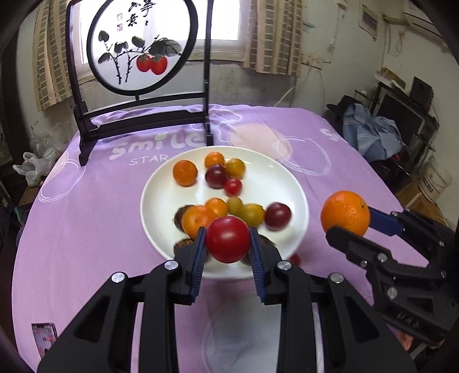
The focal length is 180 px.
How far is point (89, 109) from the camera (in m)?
0.78
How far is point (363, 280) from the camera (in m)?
0.19
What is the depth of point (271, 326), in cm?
16.1
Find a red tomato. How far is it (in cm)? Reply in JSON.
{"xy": [227, 239], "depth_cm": 10.2}
